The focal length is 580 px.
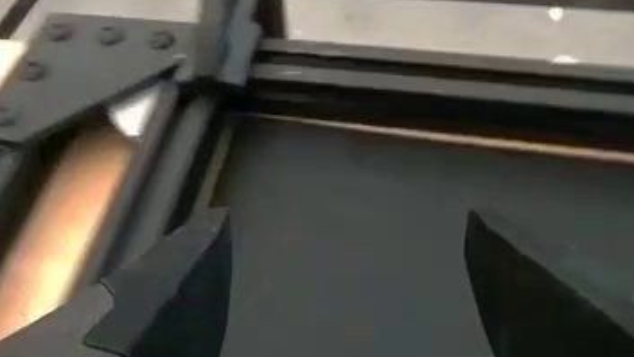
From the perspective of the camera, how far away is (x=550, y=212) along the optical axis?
182mm

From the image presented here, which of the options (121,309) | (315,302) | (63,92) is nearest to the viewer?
(121,309)

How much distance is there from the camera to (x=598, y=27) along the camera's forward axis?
1401 millimetres

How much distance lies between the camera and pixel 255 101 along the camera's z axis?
202 millimetres

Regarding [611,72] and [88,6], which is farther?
[88,6]

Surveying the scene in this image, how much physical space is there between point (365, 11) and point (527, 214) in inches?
54.86

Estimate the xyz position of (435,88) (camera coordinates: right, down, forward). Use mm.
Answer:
(39, -30, 193)

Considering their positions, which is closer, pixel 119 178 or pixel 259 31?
pixel 119 178

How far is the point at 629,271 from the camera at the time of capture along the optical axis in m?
0.170

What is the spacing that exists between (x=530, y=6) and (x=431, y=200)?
1442 millimetres

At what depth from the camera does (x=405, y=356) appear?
159 mm

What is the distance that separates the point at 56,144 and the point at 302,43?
0.300ft

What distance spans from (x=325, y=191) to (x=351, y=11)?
1.392 m

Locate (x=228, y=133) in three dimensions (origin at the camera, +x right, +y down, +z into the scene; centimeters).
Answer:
(-3.1, -1.6, 20.0)

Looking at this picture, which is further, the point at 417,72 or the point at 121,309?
the point at 417,72

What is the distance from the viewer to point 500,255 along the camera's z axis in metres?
0.092

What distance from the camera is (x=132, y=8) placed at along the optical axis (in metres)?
1.569

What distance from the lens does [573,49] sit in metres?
1.363

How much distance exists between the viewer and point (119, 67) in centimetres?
19.1

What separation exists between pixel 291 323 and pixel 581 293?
103 mm

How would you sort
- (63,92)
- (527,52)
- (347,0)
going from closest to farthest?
1. (63,92)
2. (527,52)
3. (347,0)

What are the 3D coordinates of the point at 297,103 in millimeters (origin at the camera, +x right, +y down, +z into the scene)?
(-7, -26, 201)

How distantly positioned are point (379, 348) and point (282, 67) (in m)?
0.097
